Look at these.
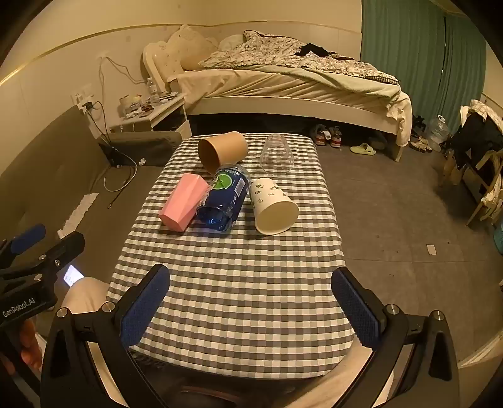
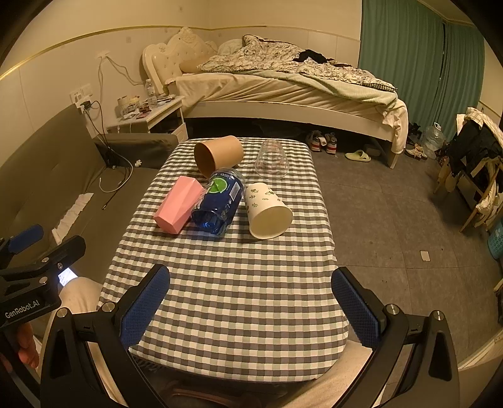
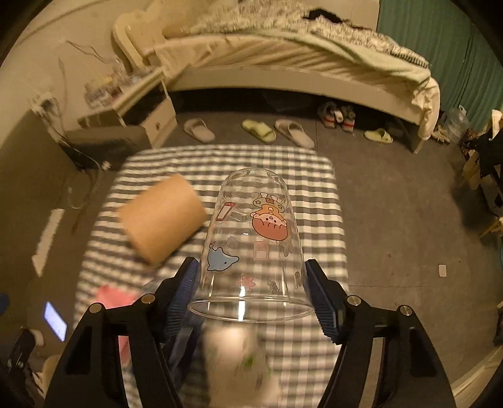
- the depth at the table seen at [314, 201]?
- 26.5 centimetres
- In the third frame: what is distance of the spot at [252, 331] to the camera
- 15.5 centimetres
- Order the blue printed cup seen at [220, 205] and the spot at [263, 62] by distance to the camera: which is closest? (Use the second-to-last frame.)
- the blue printed cup seen at [220, 205]
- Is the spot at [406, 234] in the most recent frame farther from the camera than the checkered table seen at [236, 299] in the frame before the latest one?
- yes
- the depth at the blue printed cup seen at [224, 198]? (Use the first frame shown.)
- 30.0 centimetres
